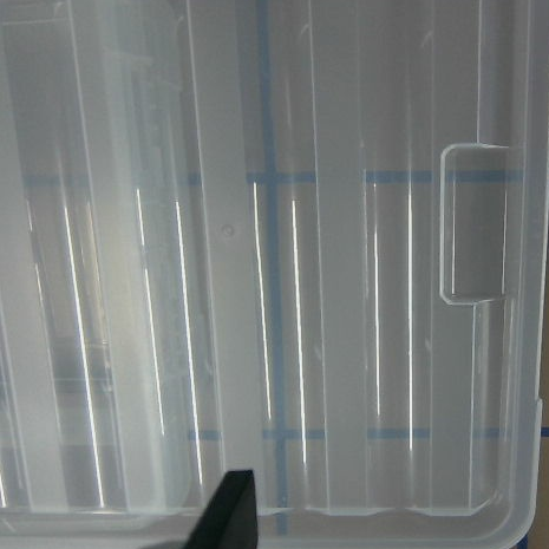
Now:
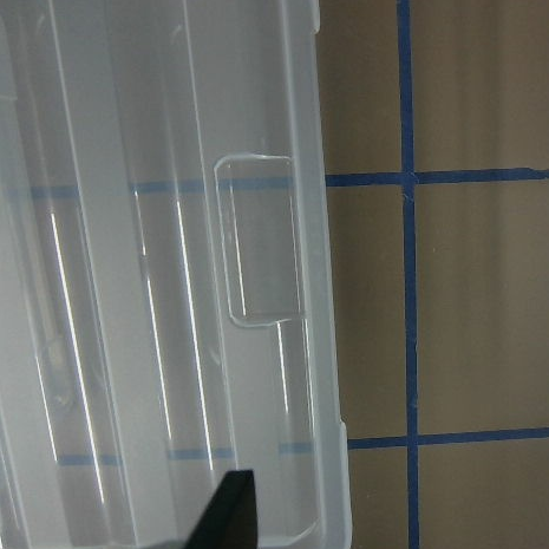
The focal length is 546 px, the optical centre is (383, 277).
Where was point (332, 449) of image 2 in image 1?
[528, 425]
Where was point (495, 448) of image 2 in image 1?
out of view
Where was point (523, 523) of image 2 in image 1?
out of view
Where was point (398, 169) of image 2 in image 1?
hidden
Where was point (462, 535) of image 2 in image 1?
out of view
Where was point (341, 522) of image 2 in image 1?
[531, 496]
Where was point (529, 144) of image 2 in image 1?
out of view
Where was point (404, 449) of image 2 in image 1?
hidden
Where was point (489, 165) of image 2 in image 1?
out of view
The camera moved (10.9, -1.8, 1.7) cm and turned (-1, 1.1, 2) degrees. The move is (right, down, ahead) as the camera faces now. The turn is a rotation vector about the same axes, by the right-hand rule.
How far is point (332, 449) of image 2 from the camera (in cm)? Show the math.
In image 1: (528, 425)
Lens distortion: small
With the camera's turn undone = (528, 425) rotated by (1, -1.1, -2) degrees = (521, 409)
Disparity in x = 521 - 332 = 189 px
Pixels from centre = 521 - 383 = 138 px
Depth = (focal length × move right - pixels from centre × move ahead) / disparity = (546 × 10.9 - 138 × 1.7) / 189 = (5951.4 - 234.6) / 189 = 5716.8 / 189 = 30.2 cm
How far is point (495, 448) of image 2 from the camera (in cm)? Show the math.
In image 1: out of view, so can't triangulate
Depth ≈ 51.2 cm
